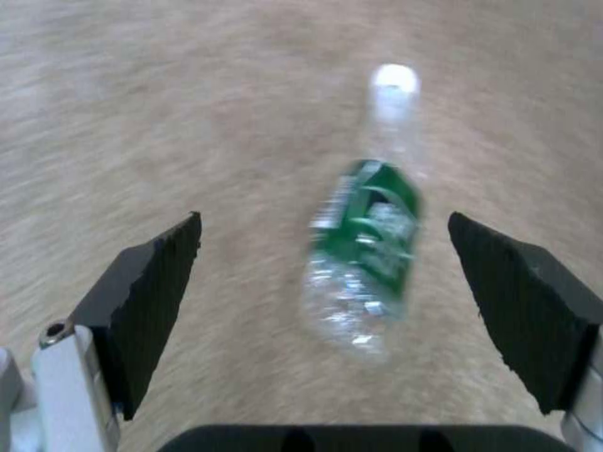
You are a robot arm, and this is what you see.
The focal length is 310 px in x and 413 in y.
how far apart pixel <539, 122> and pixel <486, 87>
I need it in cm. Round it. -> 5
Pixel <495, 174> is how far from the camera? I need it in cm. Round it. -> 23
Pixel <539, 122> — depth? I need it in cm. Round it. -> 26
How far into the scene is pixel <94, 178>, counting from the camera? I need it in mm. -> 166
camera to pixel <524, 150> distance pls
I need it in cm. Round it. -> 24
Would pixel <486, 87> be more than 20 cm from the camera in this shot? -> yes
